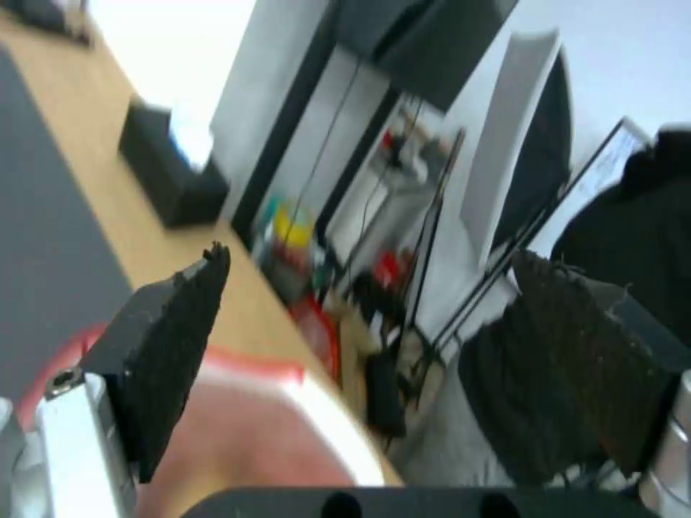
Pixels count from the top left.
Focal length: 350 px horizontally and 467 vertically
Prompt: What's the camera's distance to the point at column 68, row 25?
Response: 824 mm.

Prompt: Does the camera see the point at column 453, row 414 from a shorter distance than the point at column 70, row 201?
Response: No.

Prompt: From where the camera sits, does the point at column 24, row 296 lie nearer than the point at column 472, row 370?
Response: Yes.

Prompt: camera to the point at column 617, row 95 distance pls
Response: 1918 mm.

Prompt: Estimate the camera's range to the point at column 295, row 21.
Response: 796 mm.

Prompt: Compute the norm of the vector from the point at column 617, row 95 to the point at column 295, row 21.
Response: 1989 mm.

